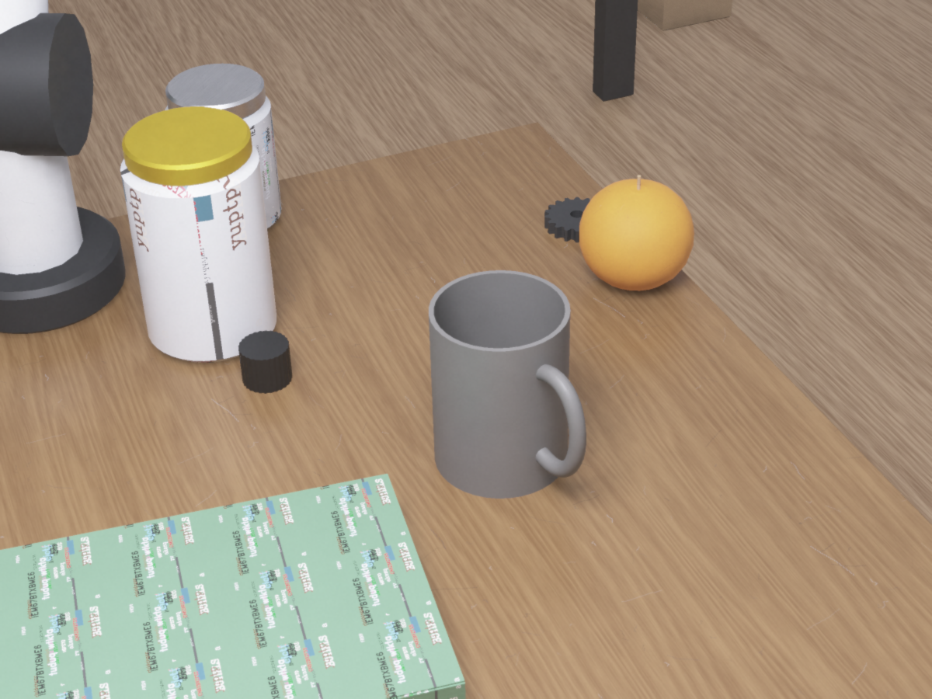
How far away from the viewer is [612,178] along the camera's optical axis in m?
3.004

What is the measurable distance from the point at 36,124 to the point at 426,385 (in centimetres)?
29.9

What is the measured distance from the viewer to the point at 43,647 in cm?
83.0

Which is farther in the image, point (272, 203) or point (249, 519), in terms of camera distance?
point (272, 203)

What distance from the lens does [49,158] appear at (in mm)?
1075

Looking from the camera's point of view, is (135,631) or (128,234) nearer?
(135,631)

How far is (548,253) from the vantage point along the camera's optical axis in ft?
3.870

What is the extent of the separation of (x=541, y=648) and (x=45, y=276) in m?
0.458

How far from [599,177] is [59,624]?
226.1cm

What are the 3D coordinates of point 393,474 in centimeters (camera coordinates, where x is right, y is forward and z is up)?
(-4.4, 98.4, -7.6)

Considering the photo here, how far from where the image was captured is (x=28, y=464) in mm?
999

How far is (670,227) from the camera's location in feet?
3.591

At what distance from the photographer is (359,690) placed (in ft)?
2.631

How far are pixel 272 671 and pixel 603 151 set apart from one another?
236.5cm

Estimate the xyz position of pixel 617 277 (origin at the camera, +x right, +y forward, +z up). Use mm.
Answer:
(104, 1109, 49)

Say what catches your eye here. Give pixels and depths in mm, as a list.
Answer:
- cap (265, 361): 1037 mm
- jar (198, 231): 1013 mm

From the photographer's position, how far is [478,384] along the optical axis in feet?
3.005
